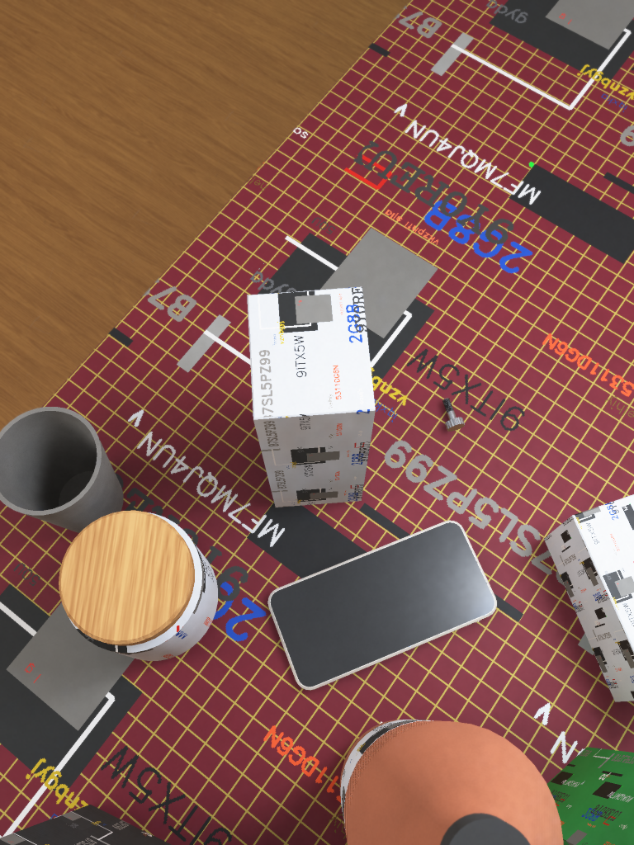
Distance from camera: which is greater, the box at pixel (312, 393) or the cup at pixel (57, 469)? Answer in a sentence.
It's the cup.
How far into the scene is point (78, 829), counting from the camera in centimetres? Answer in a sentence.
It's roughly 47.3 cm from the lens.
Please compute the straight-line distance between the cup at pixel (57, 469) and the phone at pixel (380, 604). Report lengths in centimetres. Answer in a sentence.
I'd say 25.9 cm.
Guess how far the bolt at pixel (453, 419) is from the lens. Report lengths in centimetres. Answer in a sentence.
The bolt at pixel (453, 419) sits about 62.4 cm away.
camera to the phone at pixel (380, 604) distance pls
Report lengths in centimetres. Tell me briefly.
58.2 cm, roughly.
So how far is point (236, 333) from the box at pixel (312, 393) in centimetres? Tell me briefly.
24.6 cm
